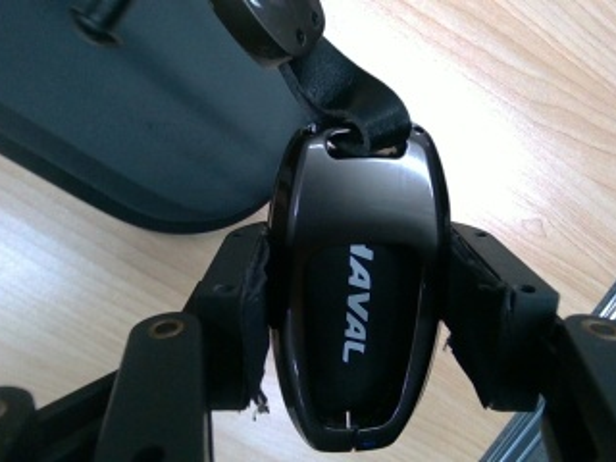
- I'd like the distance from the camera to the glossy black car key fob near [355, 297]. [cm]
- 9.1 cm
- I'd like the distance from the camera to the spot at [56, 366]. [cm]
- 27.3 cm
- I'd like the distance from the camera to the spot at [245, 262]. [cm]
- 8.3 cm
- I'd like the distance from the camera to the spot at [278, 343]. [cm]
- 9.5 cm
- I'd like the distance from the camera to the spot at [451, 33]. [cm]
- 25.4 cm
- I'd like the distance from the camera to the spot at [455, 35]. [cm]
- 25.4 cm
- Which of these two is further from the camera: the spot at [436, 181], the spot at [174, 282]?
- the spot at [174, 282]
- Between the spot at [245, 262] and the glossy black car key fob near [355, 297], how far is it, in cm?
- 2.5 cm
